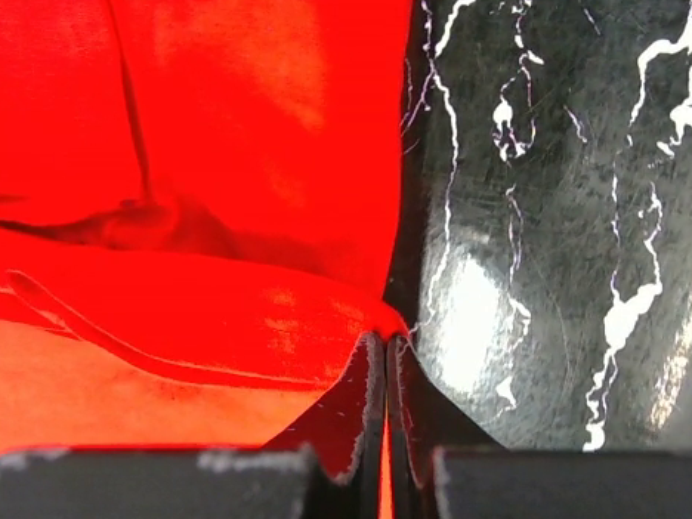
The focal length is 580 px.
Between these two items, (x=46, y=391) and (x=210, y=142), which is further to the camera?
(x=46, y=391)

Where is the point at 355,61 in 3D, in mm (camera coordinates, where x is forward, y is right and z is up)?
(182, 3, 62)

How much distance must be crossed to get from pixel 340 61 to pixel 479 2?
46mm

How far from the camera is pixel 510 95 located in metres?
0.183

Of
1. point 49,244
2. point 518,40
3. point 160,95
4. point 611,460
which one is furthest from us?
point 49,244

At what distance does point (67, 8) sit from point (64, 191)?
2.39 inches

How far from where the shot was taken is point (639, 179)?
7.17 inches

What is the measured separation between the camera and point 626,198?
0.608ft

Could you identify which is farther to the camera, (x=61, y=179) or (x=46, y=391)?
(x=46, y=391)

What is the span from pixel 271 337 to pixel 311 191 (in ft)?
0.174

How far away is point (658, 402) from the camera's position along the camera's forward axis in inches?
8.22

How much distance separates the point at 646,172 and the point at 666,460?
0.568 feet

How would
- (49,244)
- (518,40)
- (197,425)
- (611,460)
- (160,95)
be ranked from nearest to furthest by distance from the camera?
(611,460) < (518,40) < (160,95) < (49,244) < (197,425)

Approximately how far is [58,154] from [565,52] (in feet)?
0.566

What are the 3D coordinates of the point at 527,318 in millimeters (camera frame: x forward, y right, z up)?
(209, 67, -22)

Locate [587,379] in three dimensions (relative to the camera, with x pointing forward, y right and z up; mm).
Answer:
(212, 92, -45)

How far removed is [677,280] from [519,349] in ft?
0.199

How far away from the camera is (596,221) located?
0.624 feet

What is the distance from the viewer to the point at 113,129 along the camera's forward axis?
0.662ft

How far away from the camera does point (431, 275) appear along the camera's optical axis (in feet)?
0.693

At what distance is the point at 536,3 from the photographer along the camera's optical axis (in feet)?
0.563

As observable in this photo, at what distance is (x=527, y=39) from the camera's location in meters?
0.176

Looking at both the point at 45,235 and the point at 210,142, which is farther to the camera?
the point at 45,235
